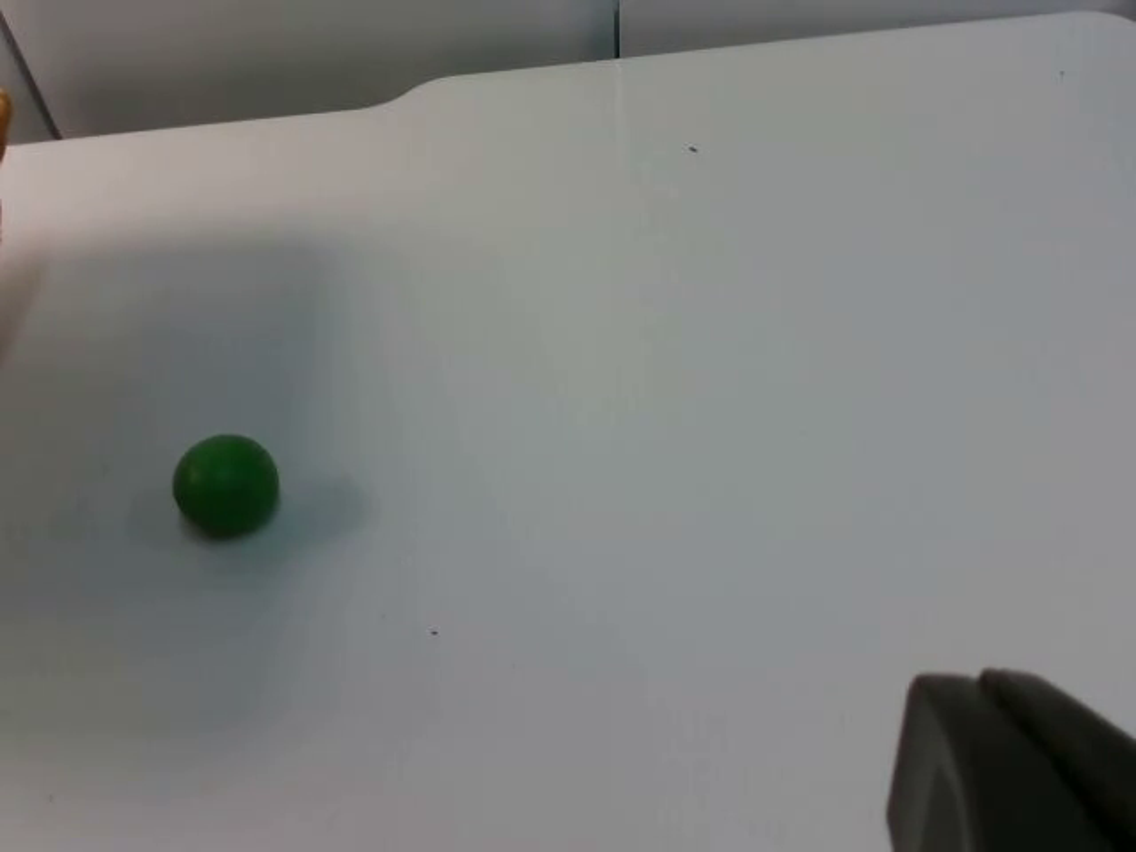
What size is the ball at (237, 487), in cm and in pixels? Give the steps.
Real size: about 4.3 cm
Opposite edges: (173, 487), (279, 487)
Size in the image = 279 - 173 = 106 px
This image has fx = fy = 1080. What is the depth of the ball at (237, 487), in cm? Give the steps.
Distance = focal length * real size / size in the image = 1080 * 4.3 / 106 = 43.8 cm
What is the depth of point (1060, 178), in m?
0.620
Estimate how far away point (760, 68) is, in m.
0.719
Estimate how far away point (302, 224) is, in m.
0.634
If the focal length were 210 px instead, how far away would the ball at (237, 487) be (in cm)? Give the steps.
Distance = focal length * real size / size in the image = 210 * 4.3 / 106 = 8.5 cm
